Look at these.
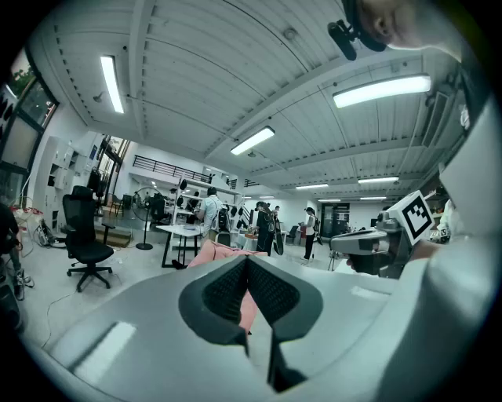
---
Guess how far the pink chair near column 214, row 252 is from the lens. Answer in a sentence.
The pink chair near column 214, row 252 has a depth from the camera of 3.5 feet.
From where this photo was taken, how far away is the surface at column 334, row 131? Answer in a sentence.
The range from the camera to the surface at column 334, row 131 is 5.9 feet.
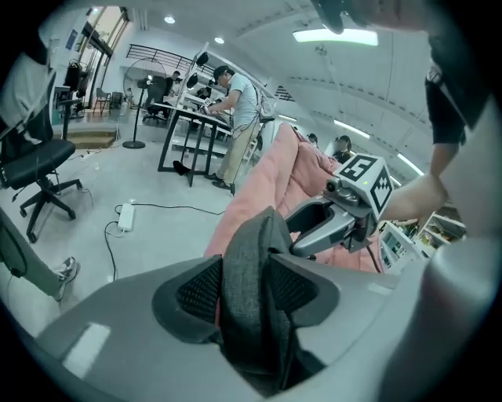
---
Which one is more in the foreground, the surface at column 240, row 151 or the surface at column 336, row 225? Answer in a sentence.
Of the surface at column 240, row 151 and the surface at column 336, row 225, the shallower in depth is the surface at column 336, row 225.
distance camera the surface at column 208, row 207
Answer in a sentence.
Seen from the camera, the surface at column 208, row 207 lies at a depth of 3.7 feet.
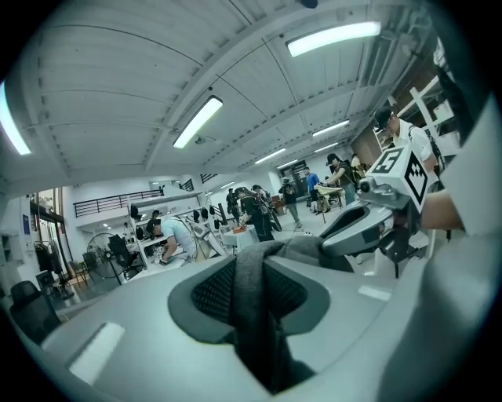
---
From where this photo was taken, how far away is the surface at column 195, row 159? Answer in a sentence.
Relative to the camera, the surface at column 195, row 159 sits at a depth of 11.0 feet.
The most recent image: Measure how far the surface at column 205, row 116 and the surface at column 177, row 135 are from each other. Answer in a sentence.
Taking depth into account, the surface at column 205, row 116 and the surface at column 177, row 135 are 3.5 feet apart.
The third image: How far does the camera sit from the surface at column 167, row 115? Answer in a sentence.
The surface at column 167, row 115 has a depth from the camera of 4.6 feet.
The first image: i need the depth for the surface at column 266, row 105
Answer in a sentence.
The distance from the camera to the surface at column 266, row 105 is 4.9 feet.
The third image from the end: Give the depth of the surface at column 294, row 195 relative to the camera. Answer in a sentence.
The surface at column 294, row 195 sits 17.1 feet from the camera.
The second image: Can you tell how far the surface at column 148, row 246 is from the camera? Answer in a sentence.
The distance from the camera to the surface at column 148, row 246 comes out to 1.9 feet.
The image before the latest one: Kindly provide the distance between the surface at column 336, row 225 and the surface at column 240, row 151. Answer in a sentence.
Measured in 3D, the distance from the surface at column 336, row 225 to the surface at column 240, row 151 is 4.1 feet.
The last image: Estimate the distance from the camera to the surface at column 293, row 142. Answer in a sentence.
The surface at column 293, row 142 appears at a camera distance of 13.5 feet.
